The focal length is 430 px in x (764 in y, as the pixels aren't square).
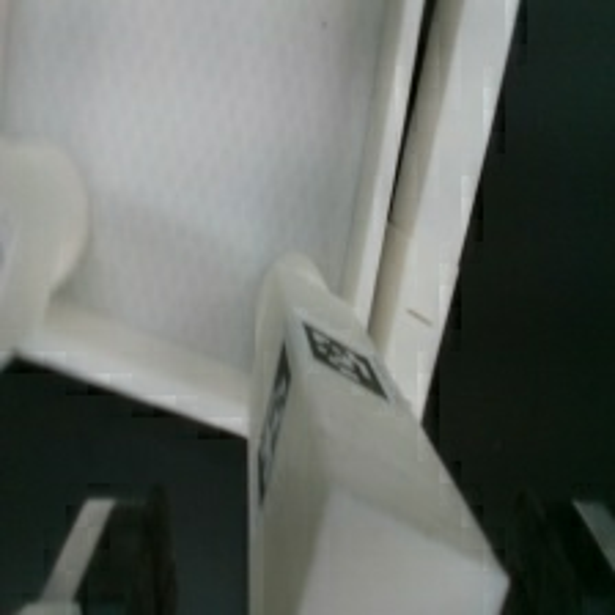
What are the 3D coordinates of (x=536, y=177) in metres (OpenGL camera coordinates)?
(0.103, 0.032, -0.199)

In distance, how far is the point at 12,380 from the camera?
0.179 metres

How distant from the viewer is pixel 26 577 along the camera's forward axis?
191 mm

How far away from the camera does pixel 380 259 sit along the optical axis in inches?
6.57

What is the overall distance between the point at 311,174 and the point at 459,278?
7.5 centimetres

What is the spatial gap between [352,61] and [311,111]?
20 millimetres

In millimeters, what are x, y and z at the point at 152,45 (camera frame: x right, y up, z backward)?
(-61, 56, -167)

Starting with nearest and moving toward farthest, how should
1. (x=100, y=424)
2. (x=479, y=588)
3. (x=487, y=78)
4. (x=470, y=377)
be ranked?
(x=479, y=588) → (x=487, y=78) → (x=100, y=424) → (x=470, y=377)

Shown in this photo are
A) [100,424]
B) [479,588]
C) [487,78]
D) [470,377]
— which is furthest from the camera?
[470,377]

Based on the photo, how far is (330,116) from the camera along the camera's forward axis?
0.593 feet

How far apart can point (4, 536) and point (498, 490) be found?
229mm

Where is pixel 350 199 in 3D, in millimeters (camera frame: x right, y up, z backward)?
(16, 25, -186)

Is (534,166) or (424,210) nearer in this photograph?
(424,210)

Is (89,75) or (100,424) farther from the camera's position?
(100,424)

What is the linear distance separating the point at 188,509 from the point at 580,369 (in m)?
0.194

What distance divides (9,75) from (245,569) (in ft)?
0.495

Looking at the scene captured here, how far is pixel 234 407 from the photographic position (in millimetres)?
167

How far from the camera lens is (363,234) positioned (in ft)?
0.556

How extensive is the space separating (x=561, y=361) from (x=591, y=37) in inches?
3.37

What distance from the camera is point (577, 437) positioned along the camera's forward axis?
0.222 meters

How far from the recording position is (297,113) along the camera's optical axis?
17.9 centimetres

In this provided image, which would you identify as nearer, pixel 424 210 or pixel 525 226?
pixel 424 210

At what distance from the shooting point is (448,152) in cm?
16.2
